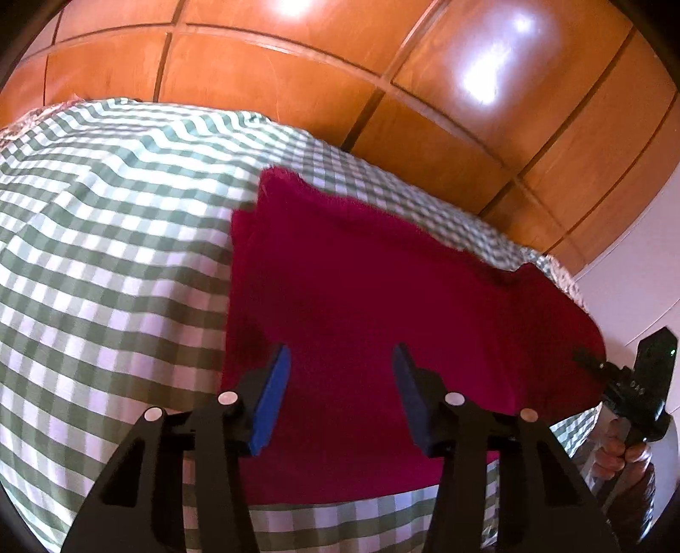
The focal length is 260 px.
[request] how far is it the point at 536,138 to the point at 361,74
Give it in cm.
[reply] 40.8 cm
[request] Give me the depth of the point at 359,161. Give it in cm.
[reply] 41.9 cm
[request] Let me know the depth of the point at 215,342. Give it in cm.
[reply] 15.5 cm
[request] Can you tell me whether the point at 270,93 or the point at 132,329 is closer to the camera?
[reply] the point at 132,329
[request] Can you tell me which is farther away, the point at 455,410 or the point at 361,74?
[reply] the point at 361,74
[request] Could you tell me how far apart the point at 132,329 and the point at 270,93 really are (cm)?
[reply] 41.6 cm
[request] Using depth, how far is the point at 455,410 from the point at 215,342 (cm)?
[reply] 14.6 cm
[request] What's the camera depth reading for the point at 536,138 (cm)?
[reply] 40.2 cm
